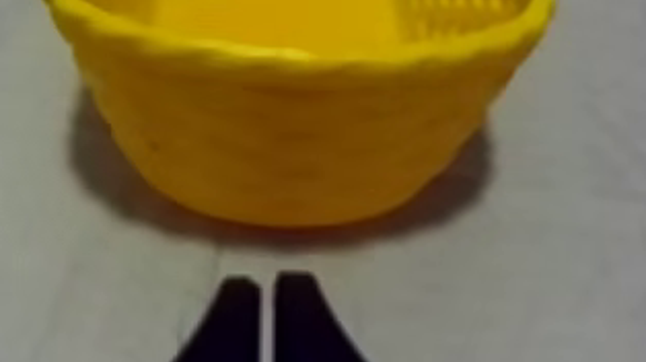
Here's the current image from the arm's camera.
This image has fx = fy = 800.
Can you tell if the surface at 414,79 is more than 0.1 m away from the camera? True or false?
True
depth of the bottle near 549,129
Not in view
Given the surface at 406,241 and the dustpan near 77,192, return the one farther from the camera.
Not visible
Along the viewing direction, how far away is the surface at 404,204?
0.333 m
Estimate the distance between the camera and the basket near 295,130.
0.253 m
